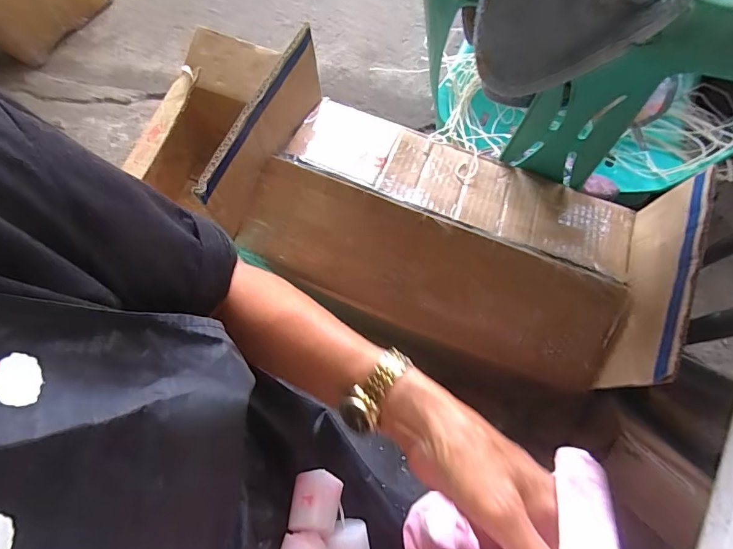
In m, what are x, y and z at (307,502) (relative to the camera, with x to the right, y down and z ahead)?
(-0.045, 0.173, 0.316)

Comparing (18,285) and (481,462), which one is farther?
(481,462)

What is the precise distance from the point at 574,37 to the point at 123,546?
365 millimetres

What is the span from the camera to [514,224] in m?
0.487

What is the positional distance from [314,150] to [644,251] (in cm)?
39.0

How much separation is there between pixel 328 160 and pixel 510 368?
31.8 centimetres

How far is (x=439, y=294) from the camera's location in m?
0.465

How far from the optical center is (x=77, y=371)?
15.7cm

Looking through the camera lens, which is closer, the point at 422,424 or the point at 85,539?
the point at 85,539

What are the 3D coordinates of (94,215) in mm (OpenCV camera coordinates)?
(-122, -27, 187)

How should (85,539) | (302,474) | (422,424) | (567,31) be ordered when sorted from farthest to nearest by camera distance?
(302,474), (567,31), (422,424), (85,539)

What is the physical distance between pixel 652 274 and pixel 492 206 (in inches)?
7.08

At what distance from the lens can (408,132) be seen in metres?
0.548

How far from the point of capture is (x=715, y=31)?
0.927 feet

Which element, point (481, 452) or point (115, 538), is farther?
point (481, 452)

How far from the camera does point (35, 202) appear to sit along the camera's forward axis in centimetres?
16.1

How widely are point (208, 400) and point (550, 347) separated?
0.373 meters

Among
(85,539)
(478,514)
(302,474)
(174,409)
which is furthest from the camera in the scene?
(302,474)

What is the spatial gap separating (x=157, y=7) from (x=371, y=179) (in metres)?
1.464

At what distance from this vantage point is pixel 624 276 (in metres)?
0.457

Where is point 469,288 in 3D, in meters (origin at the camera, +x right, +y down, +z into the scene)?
(0.113, 0.015, 0.457)

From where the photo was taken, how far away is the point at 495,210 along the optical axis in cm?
50.0

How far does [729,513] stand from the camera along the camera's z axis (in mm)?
223
